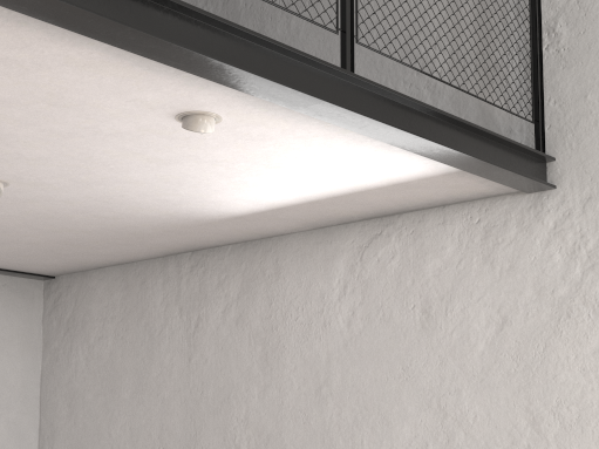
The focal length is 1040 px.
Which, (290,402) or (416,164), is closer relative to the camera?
(416,164)

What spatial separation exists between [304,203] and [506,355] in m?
1.27

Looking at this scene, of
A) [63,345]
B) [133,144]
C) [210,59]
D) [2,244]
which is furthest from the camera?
[63,345]

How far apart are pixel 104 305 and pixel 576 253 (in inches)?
138

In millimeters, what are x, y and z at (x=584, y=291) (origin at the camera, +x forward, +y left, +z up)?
(4832, -1308, -311)

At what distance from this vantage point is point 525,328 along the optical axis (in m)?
5.00

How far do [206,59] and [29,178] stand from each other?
1802 mm

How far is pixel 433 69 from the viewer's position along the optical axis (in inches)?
221

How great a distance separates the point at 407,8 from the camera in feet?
19.0

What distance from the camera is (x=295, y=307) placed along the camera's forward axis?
19.6ft

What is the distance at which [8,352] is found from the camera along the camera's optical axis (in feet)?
24.2

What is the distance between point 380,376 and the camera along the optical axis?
18.1ft

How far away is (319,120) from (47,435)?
432 cm

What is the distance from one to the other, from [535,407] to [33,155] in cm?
257

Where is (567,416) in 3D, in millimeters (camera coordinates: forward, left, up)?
(4777, -1233, -885)

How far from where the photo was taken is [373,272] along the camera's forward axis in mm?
5656

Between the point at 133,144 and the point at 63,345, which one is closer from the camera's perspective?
the point at 133,144

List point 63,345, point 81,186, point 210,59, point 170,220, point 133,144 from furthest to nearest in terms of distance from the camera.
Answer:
point 63,345, point 170,220, point 81,186, point 133,144, point 210,59

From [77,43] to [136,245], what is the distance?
3272 millimetres

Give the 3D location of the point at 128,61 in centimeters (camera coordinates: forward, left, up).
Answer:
(340, 55, 52)

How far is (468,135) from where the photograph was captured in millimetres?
4556

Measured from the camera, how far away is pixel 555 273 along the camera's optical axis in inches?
195

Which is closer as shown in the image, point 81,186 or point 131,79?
point 131,79
